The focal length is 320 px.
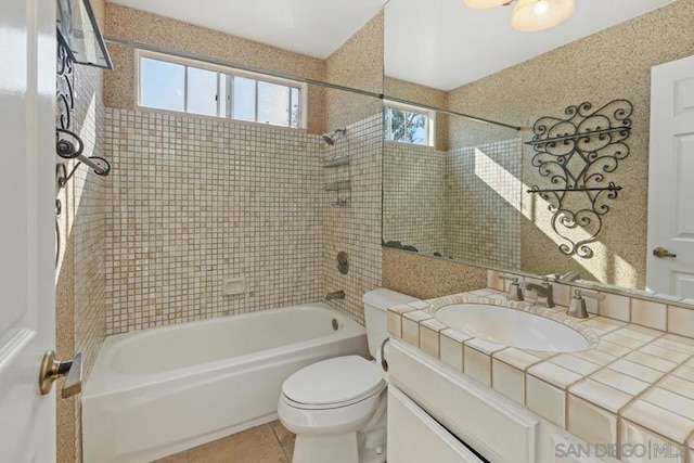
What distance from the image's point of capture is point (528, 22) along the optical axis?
1.25m

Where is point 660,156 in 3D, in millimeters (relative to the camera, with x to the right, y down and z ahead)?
(919, -219, 936)

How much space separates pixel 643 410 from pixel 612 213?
718 millimetres

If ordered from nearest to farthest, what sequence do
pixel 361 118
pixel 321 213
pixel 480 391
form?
pixel 480 391, pixel 361 118, pixel 321 213

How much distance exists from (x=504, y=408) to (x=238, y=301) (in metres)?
2.18

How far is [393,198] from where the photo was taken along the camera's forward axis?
207 cm

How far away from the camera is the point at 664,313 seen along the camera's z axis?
3.05 ft

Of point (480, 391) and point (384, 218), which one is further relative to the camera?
point (384, 218)

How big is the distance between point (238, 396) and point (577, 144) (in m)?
1.97

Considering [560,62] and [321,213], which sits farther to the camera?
[321,213]

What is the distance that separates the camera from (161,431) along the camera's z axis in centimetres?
158

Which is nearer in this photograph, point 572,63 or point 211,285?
point 572,63

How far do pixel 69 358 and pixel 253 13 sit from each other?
224 cm

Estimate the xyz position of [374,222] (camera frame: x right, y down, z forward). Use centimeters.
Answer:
(19, -6, 223)

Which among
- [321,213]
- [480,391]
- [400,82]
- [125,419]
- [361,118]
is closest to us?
[480,391]

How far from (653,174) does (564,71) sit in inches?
18.4

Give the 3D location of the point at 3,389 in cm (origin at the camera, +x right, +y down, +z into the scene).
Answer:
(-46, 21, 42)

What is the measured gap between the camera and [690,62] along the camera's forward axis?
0.90m

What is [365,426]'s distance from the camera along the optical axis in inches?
64.1

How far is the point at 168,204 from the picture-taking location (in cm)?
225

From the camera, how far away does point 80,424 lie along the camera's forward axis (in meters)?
1.44

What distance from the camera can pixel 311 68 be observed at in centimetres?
279

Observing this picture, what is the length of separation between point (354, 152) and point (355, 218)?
506 mm
